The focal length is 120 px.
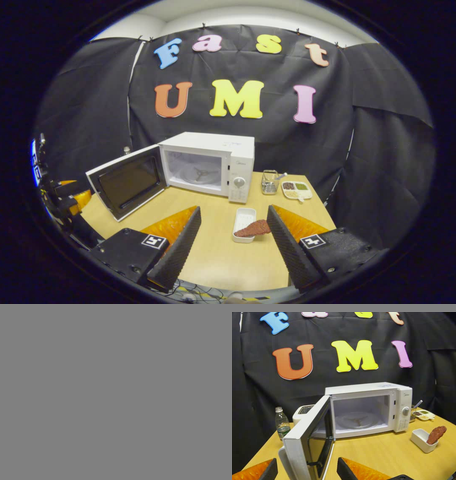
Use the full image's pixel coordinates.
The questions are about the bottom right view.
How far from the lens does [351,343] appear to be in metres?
0.881

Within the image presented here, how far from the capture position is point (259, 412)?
0.722 m

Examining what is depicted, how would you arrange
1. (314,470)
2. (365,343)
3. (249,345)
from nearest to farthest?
(314,470) < (249,345) < (365,343)

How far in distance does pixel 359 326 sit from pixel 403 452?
40.72 inches

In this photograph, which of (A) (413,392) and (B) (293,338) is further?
(A) (413,392)

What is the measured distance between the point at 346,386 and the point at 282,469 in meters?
0.554

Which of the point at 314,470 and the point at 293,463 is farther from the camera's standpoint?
the point at 314,470

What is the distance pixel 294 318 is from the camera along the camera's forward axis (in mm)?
744

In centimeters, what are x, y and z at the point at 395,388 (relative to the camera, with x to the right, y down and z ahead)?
(23.3, -4.3, 50.4)

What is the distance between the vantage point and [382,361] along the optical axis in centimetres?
93.8

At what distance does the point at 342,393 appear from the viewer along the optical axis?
47.1 centimetres

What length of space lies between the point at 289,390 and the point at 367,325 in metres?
0.922

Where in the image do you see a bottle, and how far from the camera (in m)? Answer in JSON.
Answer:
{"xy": [282, 424], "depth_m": 0.413}

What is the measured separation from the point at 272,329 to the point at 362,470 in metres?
1.078

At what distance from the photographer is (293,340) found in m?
0.766

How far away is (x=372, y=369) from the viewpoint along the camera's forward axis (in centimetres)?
93.4

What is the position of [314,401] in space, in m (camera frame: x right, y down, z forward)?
(-0.206, 0.045, 0.841)

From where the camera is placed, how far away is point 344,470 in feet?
0.369
